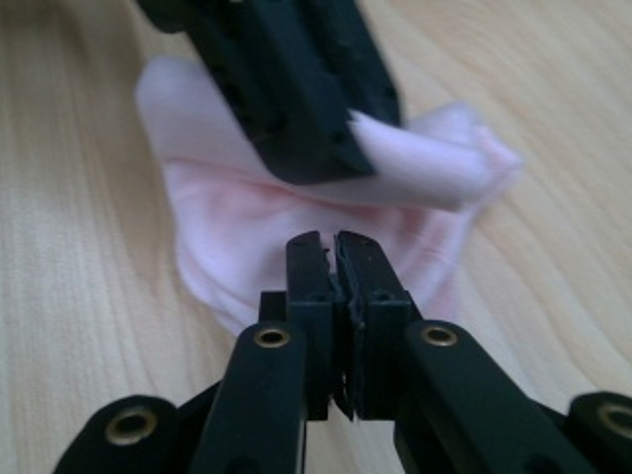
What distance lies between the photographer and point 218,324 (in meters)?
0.117

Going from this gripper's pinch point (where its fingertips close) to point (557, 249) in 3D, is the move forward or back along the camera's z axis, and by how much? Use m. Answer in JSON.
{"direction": "forward", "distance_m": 0.029}

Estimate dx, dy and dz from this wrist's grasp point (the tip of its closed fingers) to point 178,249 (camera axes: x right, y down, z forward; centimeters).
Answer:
(-4.2, -0.3, 0.9)

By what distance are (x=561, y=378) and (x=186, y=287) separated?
0.355 ft

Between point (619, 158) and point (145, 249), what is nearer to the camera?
point (145, 249)

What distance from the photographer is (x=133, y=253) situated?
123 mm

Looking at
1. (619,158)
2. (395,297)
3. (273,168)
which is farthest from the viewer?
(619,158)

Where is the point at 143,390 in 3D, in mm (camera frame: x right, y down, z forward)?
(-44, 39, 107)

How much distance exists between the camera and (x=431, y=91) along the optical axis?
0.167 metres

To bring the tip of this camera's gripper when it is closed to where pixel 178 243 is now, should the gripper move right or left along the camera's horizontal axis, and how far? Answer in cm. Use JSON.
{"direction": "left", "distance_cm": 4.2}

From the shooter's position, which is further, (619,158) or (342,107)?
(619,158)

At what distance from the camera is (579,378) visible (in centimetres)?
12.3

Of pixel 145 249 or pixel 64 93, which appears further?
pixel 64 93

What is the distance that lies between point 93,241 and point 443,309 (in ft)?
0.336

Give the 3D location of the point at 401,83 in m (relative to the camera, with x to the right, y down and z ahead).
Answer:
(0.033, -0.059, 0.167)

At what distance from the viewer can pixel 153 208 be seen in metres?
0.130

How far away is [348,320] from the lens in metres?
0.069

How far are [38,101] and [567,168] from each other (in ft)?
0.617

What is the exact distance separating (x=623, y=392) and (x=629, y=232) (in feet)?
0.180

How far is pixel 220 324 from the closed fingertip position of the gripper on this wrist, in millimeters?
35

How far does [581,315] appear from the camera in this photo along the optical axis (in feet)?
0.435

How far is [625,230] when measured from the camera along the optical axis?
0.149 meters

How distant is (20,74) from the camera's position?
0.147 meters

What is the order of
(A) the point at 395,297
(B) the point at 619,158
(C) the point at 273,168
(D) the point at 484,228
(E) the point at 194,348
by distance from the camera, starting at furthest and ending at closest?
(B) the point at 619,158
(D) the point at 484,228
(E) the point at 194,348
(C) the point at 273,168
(A) the point at 395,297

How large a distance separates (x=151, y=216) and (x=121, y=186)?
15 millimetres

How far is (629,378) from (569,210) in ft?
0.179

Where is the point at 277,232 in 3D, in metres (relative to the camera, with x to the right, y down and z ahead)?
(-0.009, -0.001, 0.100)
